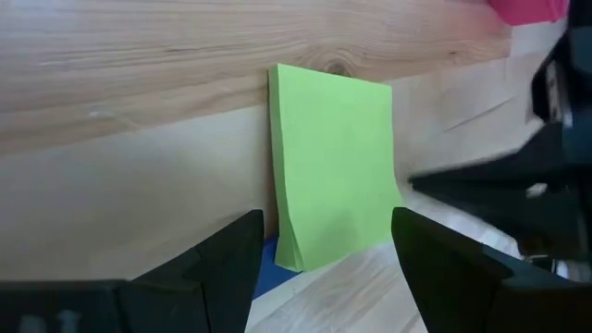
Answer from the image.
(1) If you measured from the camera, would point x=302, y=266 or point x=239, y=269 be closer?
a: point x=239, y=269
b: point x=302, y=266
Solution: a
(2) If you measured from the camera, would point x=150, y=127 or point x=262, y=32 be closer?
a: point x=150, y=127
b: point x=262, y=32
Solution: a
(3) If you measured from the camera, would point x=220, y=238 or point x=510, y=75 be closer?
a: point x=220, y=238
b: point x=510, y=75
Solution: a
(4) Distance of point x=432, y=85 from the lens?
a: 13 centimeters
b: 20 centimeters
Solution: b
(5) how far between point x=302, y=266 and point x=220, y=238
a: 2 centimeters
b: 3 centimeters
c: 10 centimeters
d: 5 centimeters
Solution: d
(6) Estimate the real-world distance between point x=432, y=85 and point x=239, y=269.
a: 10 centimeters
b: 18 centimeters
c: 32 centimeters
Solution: b
